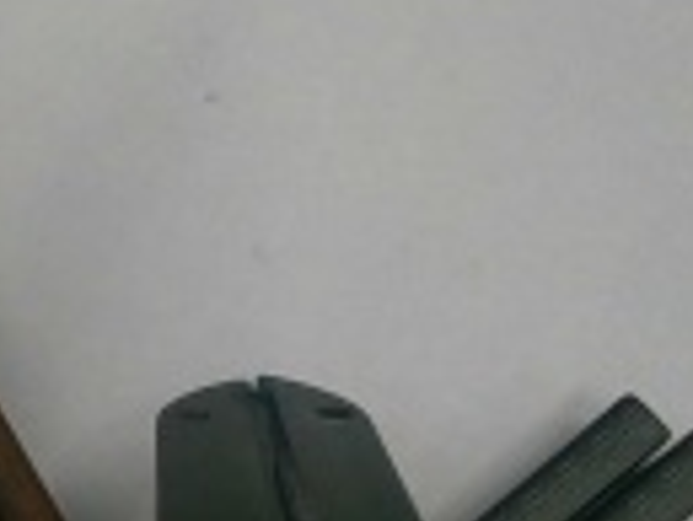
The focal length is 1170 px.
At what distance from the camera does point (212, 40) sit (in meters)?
0.147

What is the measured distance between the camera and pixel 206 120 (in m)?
0.141

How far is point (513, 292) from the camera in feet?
0.450

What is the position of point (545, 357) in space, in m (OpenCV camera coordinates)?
(0.021, 0.011, 0.134)

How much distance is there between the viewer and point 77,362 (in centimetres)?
12.1

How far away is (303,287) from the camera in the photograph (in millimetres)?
132

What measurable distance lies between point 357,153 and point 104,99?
31 mm

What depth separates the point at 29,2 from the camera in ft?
0.473

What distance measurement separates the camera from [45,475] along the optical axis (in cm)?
11.4

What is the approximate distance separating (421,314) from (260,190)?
2.3 cm

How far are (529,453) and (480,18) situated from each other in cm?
5.9

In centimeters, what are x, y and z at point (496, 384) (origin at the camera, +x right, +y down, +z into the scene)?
(1.6, 1.4, 13.1)

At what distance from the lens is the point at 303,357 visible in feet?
0.419

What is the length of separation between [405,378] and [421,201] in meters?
0.023

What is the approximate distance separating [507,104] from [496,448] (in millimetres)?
46

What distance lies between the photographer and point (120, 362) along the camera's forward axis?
0.122 m

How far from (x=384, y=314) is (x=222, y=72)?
37 mm

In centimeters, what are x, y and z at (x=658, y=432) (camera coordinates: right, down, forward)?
(3.2, 1.9, 13.0)
